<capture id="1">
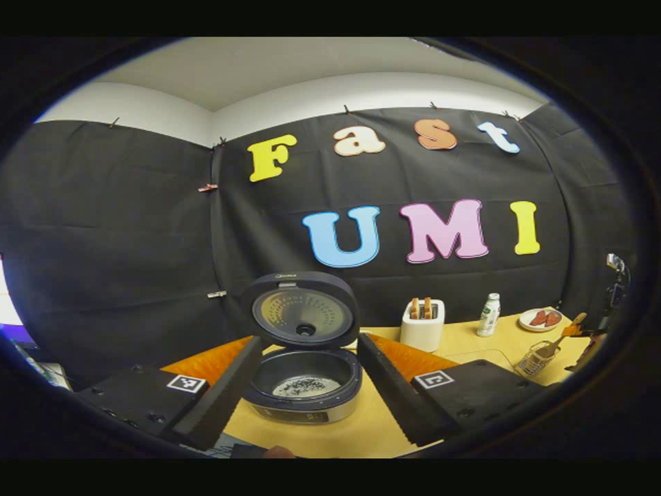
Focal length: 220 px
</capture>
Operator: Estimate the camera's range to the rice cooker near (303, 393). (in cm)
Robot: In camera coordinates, the rice cooker near (303, 393) has a depth of 39.3 centimetres.
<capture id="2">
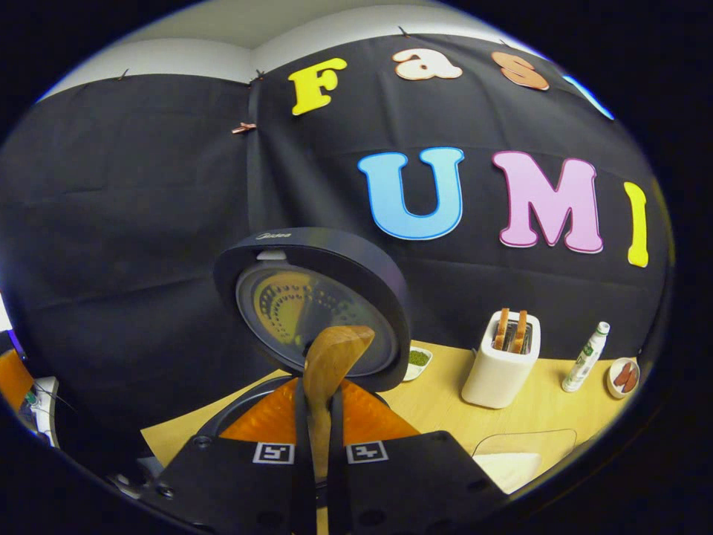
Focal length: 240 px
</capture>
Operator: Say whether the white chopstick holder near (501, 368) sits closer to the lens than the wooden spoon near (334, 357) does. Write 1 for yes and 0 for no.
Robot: 0
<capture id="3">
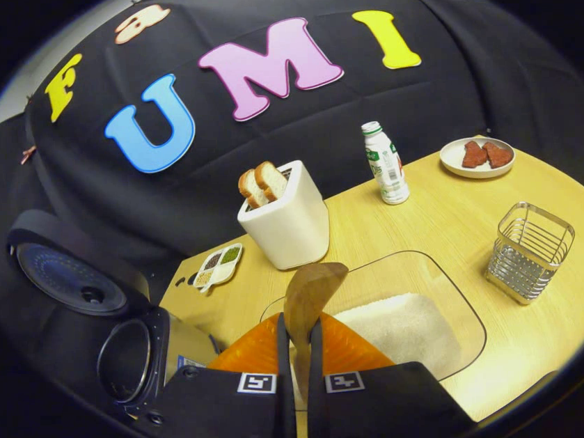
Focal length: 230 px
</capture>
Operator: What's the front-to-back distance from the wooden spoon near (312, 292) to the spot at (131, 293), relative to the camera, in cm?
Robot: Measured from the camera, the spot at (131, 293) sits behind the wooden spoon near (312, 292) by 11.4 centimetres.
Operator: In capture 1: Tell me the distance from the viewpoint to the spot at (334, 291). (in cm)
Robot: Seen from the camera, the spot at (334, 291) lies at a depth of 38.1 centimetres.
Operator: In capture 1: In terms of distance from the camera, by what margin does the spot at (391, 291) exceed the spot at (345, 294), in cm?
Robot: Relative to the spot at (345, 294), the spot at (391, 291) is further back by 53.1 centimetres.
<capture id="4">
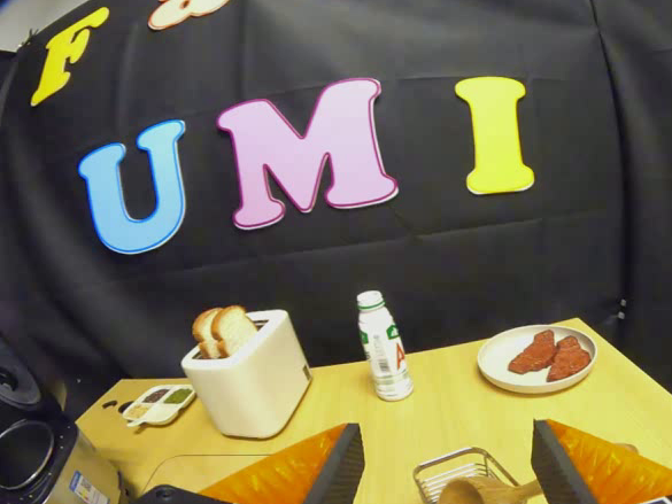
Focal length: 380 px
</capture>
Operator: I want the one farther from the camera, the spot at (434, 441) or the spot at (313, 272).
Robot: Between the spot at (434, 441) and the spot at (313, 272), the more distant from the lens is the spot at (313, 272).
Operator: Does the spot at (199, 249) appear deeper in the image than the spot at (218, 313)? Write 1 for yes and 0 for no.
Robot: 1
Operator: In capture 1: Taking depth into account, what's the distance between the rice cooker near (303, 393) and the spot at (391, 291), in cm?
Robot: The spot at (391, 291) lies at a distance from the rice cooker near (303, 393) of about 63.0 centimetres.
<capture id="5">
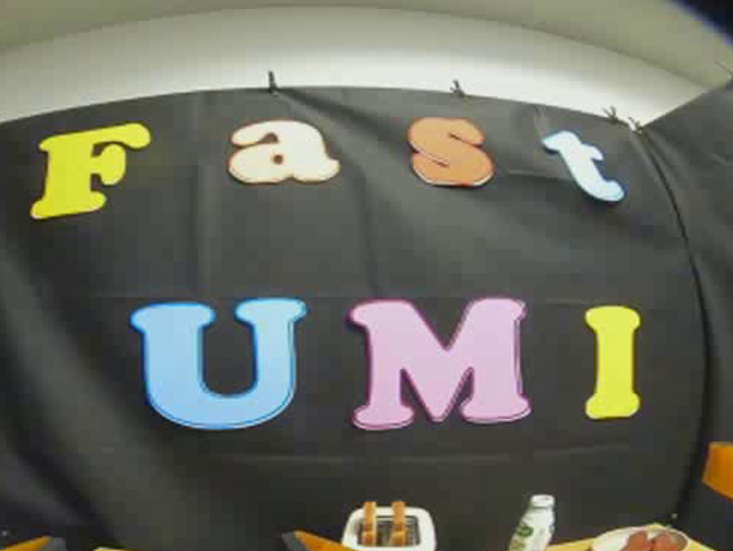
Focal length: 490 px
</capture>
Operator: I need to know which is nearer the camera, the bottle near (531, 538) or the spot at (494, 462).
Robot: From the camera's viewpoint, the closer of the bottle near (531, 538) and the spot at (494, 462) is the bottle near (531, 538).
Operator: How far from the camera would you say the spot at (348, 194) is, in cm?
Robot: In camera coordinates, the spot at (348, 194) has a depth of 100.4 centimetres.
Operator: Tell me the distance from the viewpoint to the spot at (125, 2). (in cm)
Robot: In this image, the depth of the spot at (125, 2) is roughly 122.0 centimetres.
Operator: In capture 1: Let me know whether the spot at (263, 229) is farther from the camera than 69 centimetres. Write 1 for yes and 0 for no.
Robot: 1
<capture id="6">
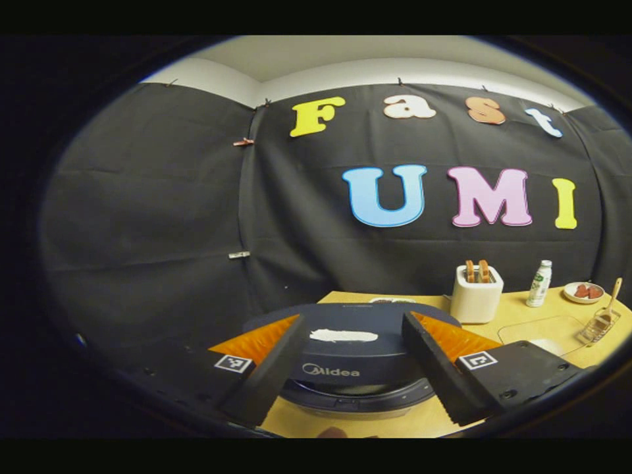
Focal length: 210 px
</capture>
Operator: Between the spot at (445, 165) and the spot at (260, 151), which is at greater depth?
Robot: Seen from the camera, of the spot at (445, 165) and the spot at (260, 151) the further one is the spot at (260, 151).
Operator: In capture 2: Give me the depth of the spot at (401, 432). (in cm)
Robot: The spot at (401, 432) lies at roughly 7.4 centimetres from the camera.
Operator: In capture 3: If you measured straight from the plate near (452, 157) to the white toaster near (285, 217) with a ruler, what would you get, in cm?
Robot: The Euclidean distance from the plate near (452, 157) to the white toaster near (285, 217) measures 48.9 centimetres.
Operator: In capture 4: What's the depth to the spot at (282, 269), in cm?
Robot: The spot at (282, 269) has a depth from the camera of 79.6 centimetres.
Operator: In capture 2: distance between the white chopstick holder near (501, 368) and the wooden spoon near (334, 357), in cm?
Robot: The estimated distance from the wooden spoon near (334, 357) to the white chopstick holder near (501, 368) is 40.7 centimetres.
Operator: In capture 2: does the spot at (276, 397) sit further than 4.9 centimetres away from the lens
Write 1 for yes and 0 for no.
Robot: 1
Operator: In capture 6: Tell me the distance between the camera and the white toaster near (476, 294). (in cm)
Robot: The range from the camera to the white toaster near (476, 294) is 40.5 centimetres.
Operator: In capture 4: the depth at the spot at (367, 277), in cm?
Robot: The depth of the spot at (367, 277) is 78.6 centimetres.
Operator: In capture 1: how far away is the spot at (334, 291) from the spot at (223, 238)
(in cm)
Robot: The real-world distance between the spot at (223, 238) and the spot at (334, 291) is approximately 96.5 centimetres.
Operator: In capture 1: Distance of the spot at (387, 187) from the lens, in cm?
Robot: The camera depth at the spot at (387, 187) is 91.1 centimetres.
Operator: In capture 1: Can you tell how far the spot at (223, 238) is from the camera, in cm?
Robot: The spot at (223, 238) has a depth from the camera of 111.9 centimetres.
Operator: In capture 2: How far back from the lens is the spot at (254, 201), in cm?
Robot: The estimated depth of the spot at (254, 201) from the camera is 82.3 centimetres.
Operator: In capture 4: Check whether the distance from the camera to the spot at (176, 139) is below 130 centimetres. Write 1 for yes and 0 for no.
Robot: 1
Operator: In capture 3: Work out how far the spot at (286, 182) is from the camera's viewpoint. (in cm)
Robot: The spot at (286, 182) is at a depth of 45.4 centimetres.
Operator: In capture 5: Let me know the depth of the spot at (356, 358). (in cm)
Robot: From the lens, the spot at (356, 358) is about 89.5 centimetres away.
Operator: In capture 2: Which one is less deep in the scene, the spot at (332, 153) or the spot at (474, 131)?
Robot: Of the spot at (332, 153) and the spot at (474, 131), the camera is closer to the spot at (474, 131).
